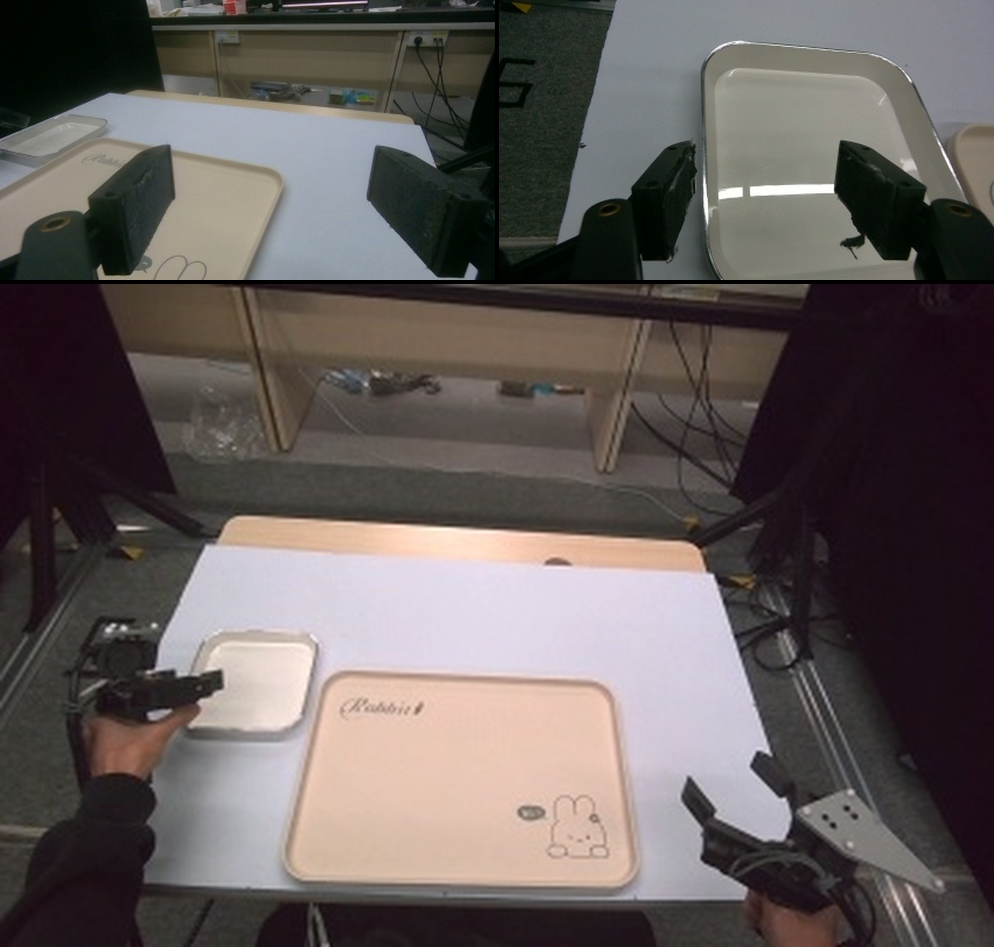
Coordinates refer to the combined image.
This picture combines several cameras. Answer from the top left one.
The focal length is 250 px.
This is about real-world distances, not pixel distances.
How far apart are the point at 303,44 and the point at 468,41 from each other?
2.120ft

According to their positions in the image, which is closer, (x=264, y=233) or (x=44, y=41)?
(x=264, y=233)

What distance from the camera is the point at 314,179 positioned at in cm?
37.6

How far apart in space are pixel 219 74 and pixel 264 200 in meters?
1.200

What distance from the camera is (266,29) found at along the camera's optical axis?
1.186m

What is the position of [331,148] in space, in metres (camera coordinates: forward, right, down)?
(0.441, 0.148, 0.016)

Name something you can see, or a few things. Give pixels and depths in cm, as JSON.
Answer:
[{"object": "beige tray", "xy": [234, 188], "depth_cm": 36.3}]

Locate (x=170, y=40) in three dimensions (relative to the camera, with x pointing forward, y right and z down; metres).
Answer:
(1.436, -0.438, -0.566)

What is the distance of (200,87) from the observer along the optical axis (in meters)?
1.537

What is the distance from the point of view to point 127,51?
106.7 cm

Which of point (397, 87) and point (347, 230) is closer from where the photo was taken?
point (347, 230)

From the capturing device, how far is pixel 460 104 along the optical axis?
1208 mm

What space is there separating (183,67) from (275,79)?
550mm

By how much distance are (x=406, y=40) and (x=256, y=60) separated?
26.54 inches

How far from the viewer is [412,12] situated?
978 mm

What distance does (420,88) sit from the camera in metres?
1.140

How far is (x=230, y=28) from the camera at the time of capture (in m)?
1.246

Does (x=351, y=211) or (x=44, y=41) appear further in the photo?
(x=44, y=41)
